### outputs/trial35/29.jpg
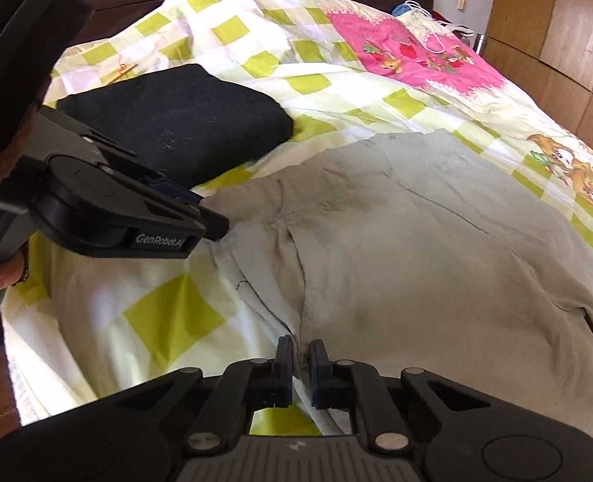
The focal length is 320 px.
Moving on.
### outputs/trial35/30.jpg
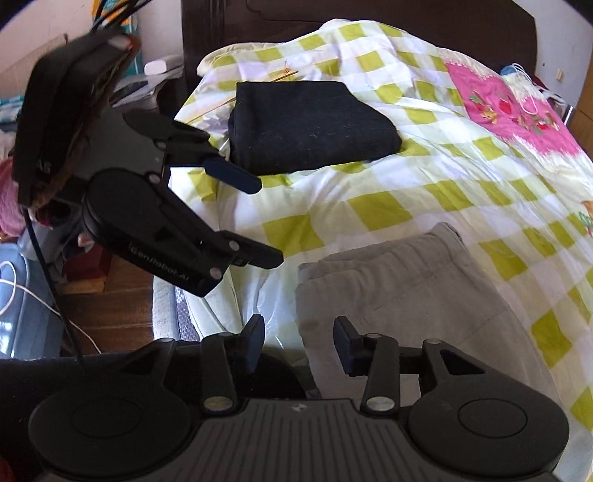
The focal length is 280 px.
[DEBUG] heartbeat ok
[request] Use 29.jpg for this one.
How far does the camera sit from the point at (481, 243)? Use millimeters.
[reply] 206
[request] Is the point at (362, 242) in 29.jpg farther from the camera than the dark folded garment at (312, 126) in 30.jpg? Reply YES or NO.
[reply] NO.
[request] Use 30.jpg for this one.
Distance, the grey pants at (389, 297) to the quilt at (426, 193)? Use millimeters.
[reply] 181
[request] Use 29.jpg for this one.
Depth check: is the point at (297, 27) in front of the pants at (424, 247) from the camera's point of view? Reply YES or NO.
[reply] NO.
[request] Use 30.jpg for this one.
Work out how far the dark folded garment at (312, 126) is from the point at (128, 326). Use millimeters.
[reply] 717
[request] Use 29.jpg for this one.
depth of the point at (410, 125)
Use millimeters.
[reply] 416
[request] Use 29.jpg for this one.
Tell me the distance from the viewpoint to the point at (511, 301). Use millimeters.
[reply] 167
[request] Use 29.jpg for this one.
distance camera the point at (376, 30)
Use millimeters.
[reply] 658
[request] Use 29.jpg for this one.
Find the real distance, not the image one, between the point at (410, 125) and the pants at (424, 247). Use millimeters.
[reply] 293
